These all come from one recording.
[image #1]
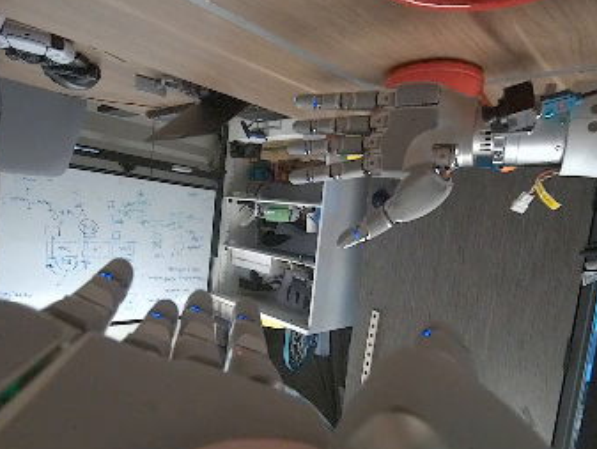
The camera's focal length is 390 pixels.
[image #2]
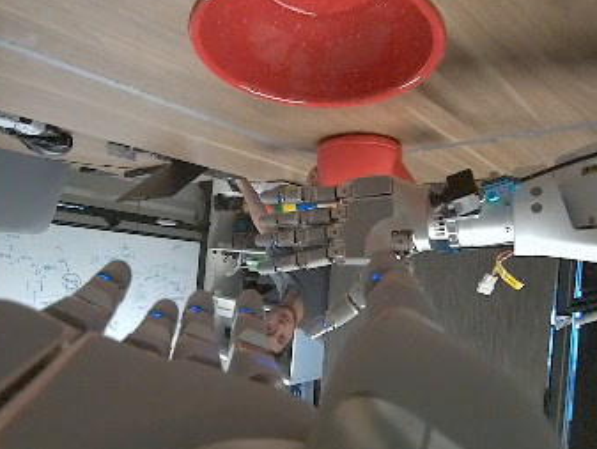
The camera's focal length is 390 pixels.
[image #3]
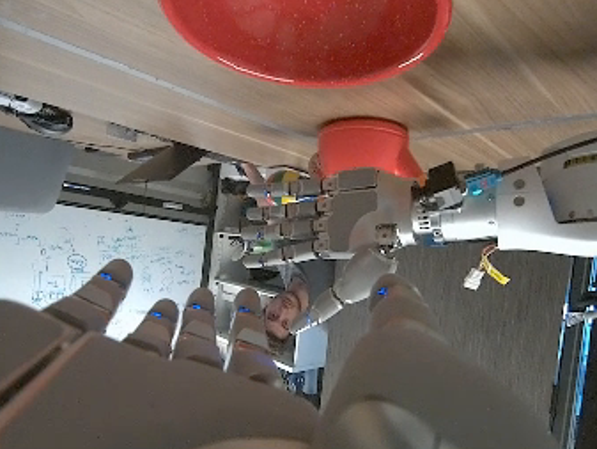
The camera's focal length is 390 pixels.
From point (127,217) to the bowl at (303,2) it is 2.16m.
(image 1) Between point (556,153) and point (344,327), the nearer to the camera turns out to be point (556,153).
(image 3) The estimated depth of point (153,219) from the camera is 2.32m.
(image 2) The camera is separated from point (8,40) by 0.40m.
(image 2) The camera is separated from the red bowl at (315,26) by 0.32m.
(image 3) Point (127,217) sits 2.20m from the camera.
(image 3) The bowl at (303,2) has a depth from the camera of 0.29m.
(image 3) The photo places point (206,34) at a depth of 0.27m.
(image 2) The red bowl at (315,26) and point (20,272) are 2.08m apart.
